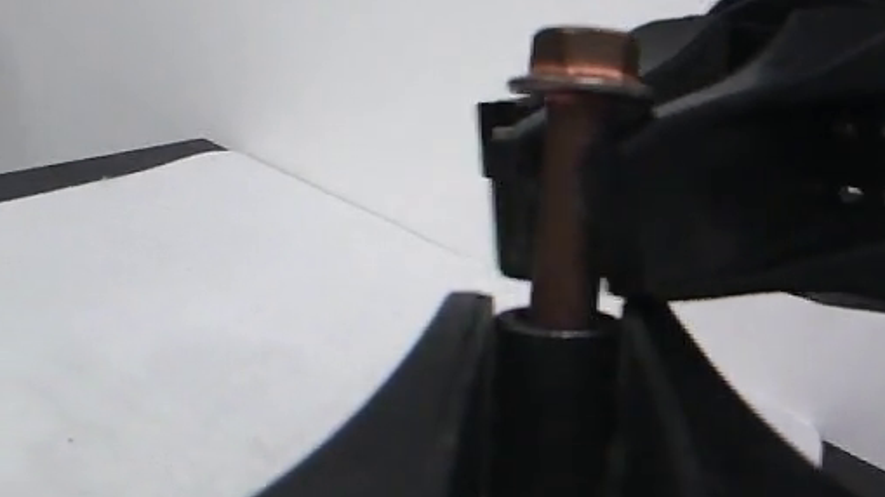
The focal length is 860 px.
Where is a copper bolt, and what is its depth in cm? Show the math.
Pixel: (562, 200)
Edges: (571, 26), (594, 315)
Apparent size = sqrt((594 - 571)^2 + (315 - 26)^2) = 290 px
Actual size: about 3.8 cm
Distance from the camera = focal length * actual size / apparent size = 860 * 3.8 / 290 = 11.3 cm
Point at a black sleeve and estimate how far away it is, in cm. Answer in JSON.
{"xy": [548, 445], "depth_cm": 10.5}
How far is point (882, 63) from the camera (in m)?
0.14
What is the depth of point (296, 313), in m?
0.61
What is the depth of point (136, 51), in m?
0.86
